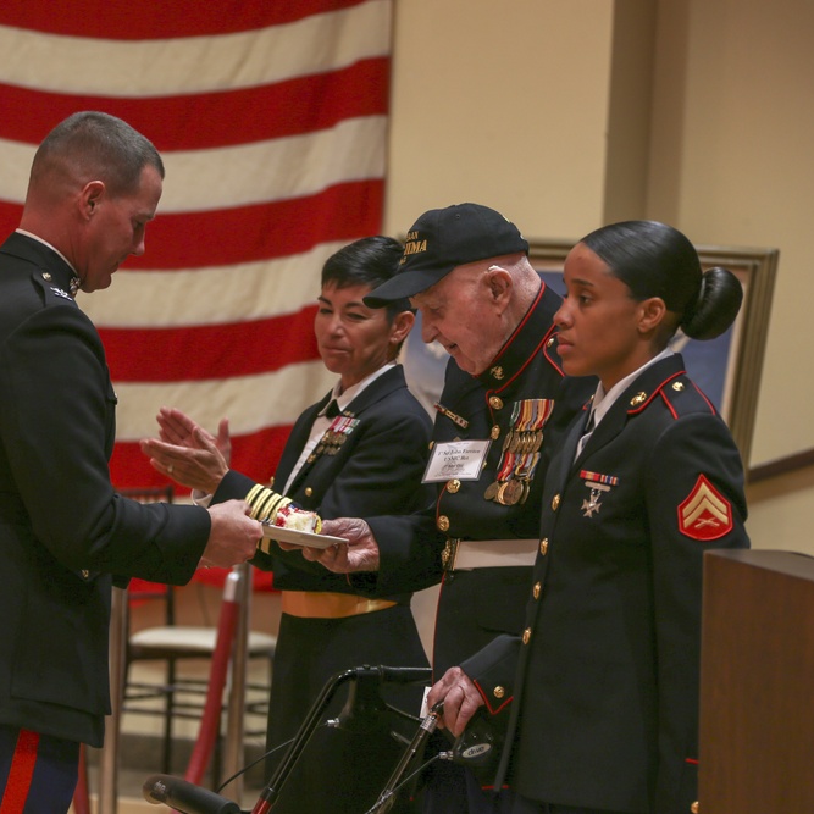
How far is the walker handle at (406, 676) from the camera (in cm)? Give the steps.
Endpoints: (380, 674), (431, 676)
Real size ~ 9.0 cm
Size in pixels = sqrt((431 - 380)**2 + (676 - 674)**2) = 51 px
Focal length ~ 2560 px
Distance = focal length * real size / size in pixels = 2560 * 9.0 / 51 = 451.8 cm
